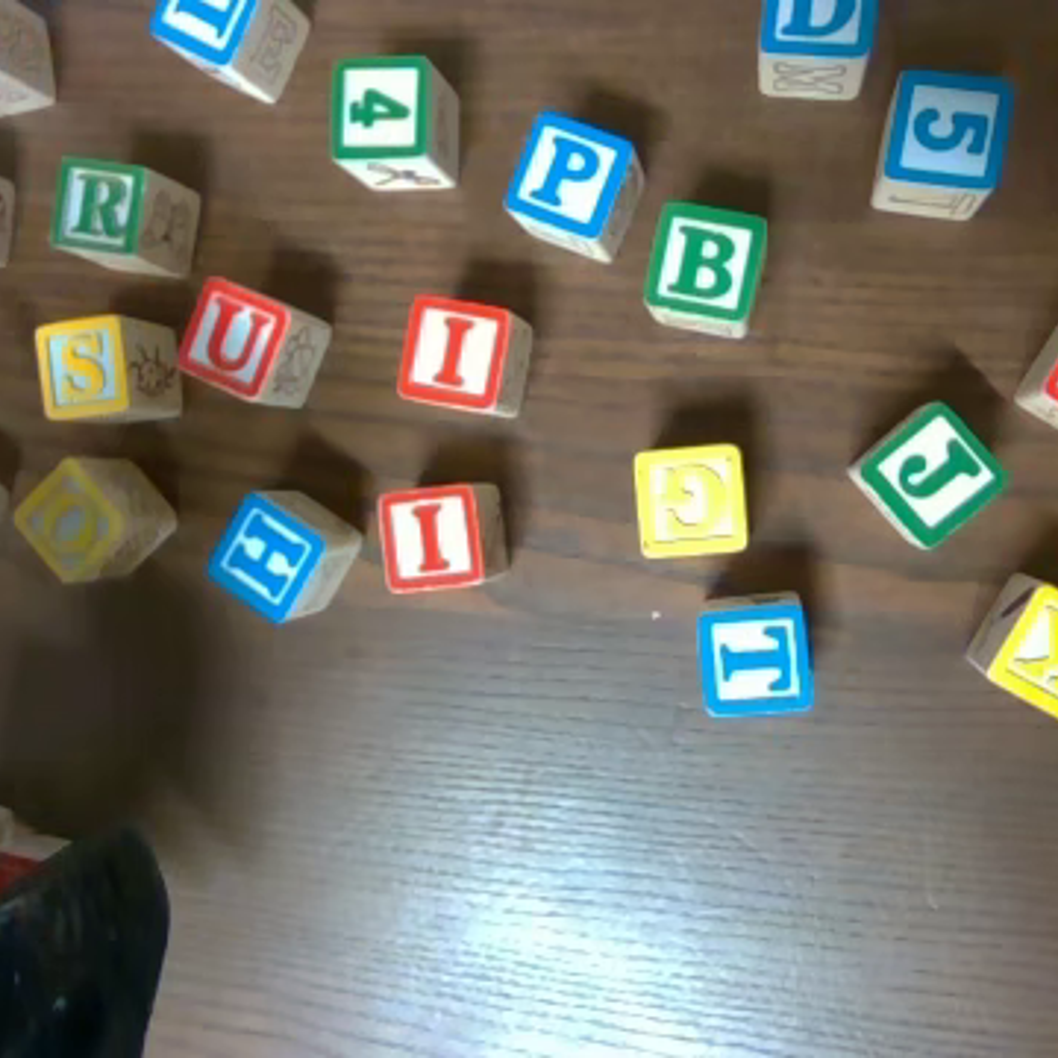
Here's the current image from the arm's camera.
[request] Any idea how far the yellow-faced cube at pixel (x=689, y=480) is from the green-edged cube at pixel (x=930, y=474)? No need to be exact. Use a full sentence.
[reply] The vector from the yellow-faced cube at pixel (x=689, y=480) to the green-edged cube at pixel (x=930, y=474) has a length of 7 cm.
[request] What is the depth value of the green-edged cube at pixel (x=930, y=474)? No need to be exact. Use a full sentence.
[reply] By my estimate, the green-edged cube at pixel (x=930, y=474) is 26 cm from the camera.
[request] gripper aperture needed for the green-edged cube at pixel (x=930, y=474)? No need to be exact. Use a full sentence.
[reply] The estimated width of the green-edged cube at pixel (x=930, y=474) is 3 cm.
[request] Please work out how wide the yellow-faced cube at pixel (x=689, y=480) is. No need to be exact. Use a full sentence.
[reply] The width across the yellow-faced cube at pixel (x=689, y=480) works out to 3 cm.
